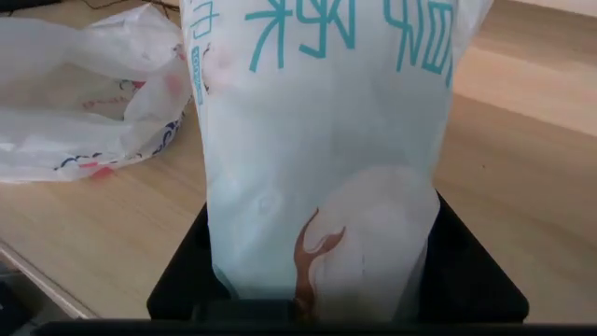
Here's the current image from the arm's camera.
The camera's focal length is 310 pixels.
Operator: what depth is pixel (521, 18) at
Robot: 34.8 cm
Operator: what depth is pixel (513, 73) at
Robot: 38.7 cm
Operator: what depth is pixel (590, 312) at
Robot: 22.3 cm
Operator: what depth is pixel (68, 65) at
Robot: 38.4 cm
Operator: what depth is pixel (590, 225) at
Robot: 27.9 cm
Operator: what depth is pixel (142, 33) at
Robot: 40.5 cm
